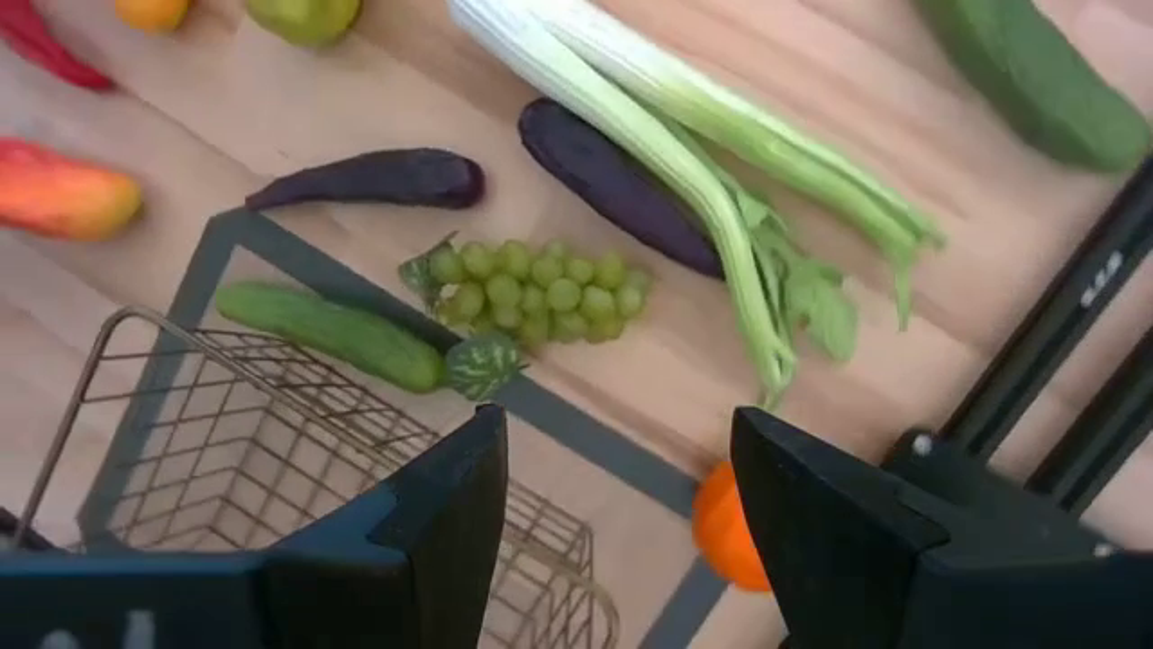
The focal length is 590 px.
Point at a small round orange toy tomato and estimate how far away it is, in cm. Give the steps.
Pixel: (723, 538)
Opposite edges: (706, 479), (739, 586)
Size in the image = √((739 - 706)² + (586 - 479)²) = 112 px
True size ≈ 5.7 cm
Depth = focal length × true size / size in the image = 590 × 5.7 / 112 = 30.0 cm
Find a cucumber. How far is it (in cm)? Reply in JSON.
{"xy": [1071, 116], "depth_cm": 28.5}
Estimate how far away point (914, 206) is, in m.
0.33
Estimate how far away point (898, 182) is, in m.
0.33
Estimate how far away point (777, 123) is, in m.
0.31
